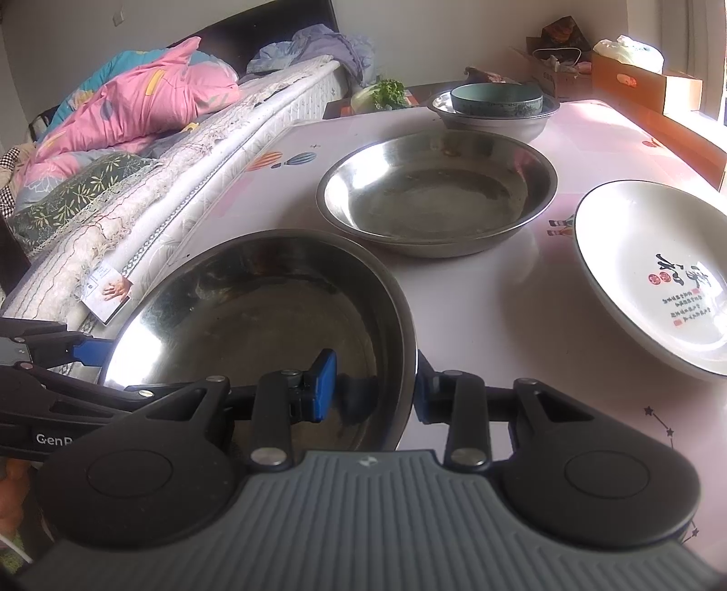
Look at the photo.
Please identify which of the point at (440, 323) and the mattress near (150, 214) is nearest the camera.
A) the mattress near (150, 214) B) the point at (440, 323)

B

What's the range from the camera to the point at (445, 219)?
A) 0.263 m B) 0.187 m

A

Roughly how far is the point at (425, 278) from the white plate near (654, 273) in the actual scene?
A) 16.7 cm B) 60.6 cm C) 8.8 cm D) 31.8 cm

A

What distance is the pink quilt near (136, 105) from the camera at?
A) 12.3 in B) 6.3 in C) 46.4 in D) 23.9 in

D

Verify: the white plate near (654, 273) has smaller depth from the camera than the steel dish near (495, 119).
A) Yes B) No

A

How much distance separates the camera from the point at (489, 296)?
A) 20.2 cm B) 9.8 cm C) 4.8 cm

A

